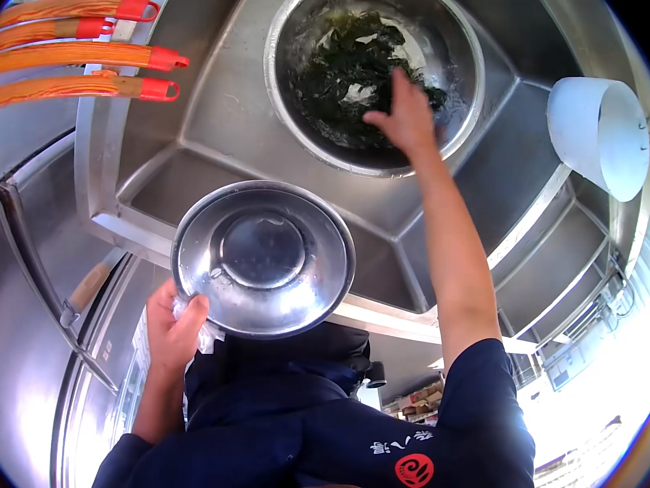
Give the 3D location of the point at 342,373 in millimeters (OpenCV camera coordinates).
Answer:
(39, 263, 460)

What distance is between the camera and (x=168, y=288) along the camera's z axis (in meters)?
0.23

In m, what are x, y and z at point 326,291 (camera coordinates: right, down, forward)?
(0.003, 0.054, 0.281)

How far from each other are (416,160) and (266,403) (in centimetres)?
40.7

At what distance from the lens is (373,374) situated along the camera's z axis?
2.21 m

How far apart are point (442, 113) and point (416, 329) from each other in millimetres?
454

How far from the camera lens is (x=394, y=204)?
0.66 m

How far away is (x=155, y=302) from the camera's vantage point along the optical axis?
217 mm

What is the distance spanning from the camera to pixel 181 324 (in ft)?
0.71

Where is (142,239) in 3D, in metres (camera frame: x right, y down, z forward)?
(-0.266, -0.004, 0.296)

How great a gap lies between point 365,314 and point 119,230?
44.8 cm

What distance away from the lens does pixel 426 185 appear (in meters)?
0.35

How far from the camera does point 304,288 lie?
30.8 centimetres

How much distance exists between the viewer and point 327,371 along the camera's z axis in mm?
447

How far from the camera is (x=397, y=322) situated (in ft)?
1.57
